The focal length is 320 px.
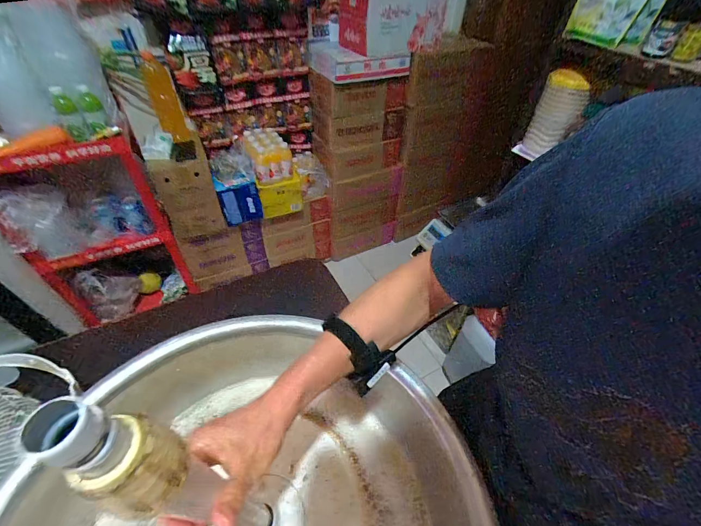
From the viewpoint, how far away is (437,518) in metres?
0.49

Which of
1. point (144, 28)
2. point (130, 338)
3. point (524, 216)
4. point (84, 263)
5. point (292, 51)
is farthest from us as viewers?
point (292, 51)

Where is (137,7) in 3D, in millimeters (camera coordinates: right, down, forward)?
(-694, -833, 1045)

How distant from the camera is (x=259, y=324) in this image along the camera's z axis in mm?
586

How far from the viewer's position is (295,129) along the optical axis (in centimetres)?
146.6

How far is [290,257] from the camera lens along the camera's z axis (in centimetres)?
171.0

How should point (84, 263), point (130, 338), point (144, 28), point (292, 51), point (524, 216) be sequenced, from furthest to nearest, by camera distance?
point (292, 51) > point (84, 263) > point (144, 28) > point (524, 216) > point (130, 338)

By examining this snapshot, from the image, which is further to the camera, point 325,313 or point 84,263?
point 84,263

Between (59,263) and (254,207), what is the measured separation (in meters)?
0.72

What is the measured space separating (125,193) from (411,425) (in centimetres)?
121.7

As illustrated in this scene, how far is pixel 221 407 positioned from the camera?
59.7cm

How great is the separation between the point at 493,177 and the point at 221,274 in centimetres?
127.4

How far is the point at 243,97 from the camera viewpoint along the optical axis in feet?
4.35

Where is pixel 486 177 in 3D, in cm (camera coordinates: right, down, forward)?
(49.8, -31.4, 116.9)

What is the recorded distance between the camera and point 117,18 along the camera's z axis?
3.439ft

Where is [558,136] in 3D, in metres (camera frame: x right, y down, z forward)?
(0.657, -0.401, 1.012)

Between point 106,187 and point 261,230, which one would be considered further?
point 261,230

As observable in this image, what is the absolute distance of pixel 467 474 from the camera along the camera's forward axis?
45.7 centimetres

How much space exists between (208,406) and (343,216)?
1191 millimetres

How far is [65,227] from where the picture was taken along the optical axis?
3.651 ft

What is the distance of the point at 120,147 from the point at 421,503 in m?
1.27

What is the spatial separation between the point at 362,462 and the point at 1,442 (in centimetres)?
55.2

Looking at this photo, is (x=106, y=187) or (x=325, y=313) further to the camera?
(x=106, y=187)
